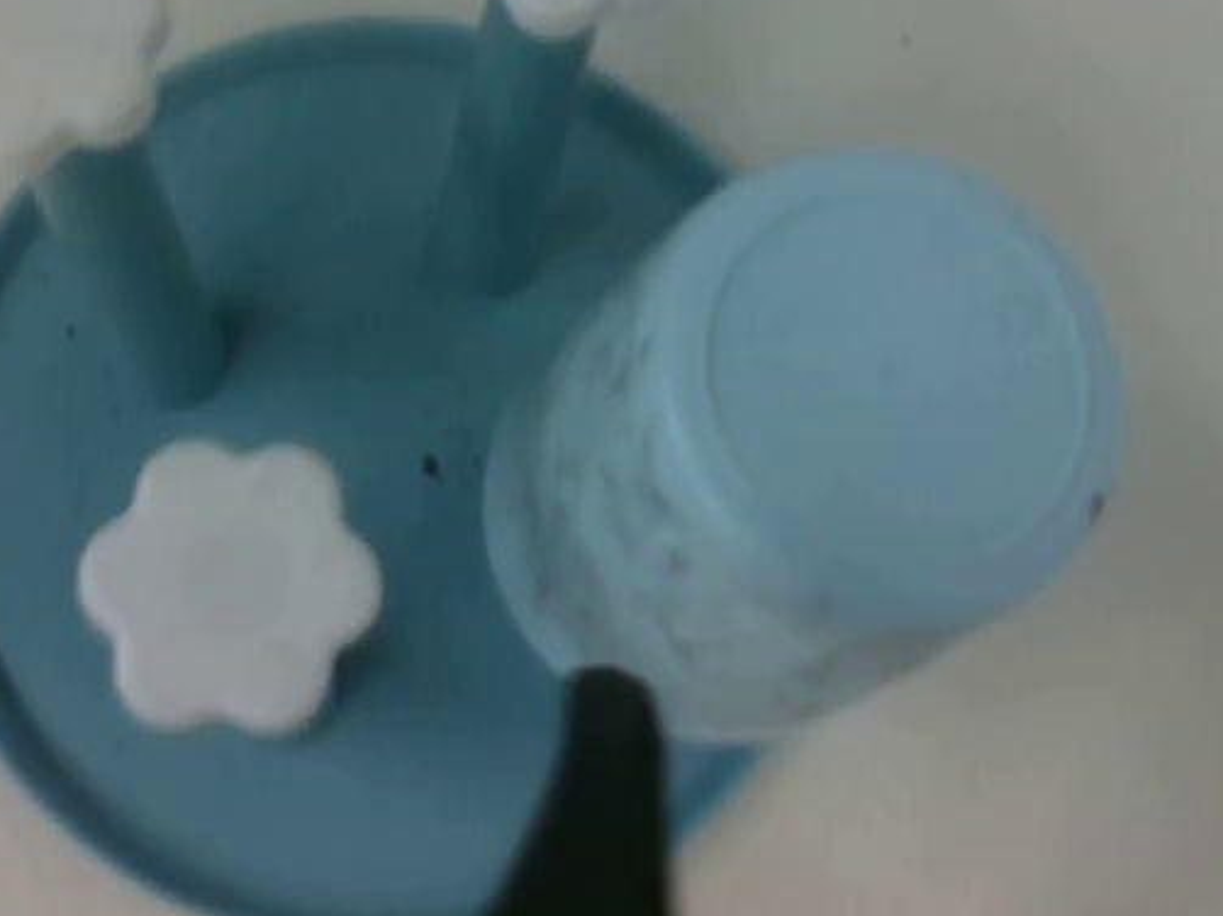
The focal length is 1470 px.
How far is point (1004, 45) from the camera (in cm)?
36.0
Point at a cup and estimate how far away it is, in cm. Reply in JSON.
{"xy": [814, 451], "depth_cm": 17.7}
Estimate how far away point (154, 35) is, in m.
0.182
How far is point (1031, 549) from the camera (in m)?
0.177
